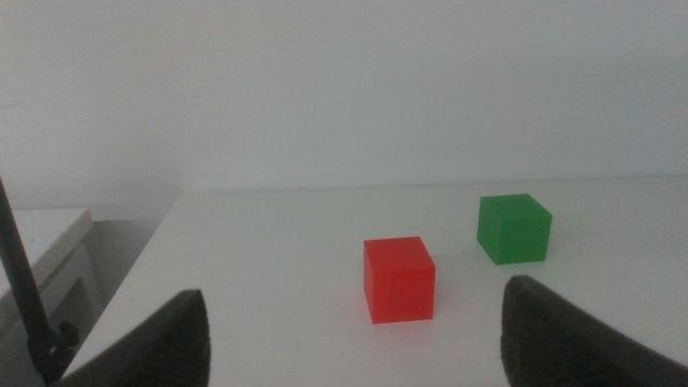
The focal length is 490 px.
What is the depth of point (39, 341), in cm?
44.3
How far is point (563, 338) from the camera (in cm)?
8.8
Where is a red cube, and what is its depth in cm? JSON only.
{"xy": [400, 281], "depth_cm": 38.0}
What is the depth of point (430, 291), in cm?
38.9
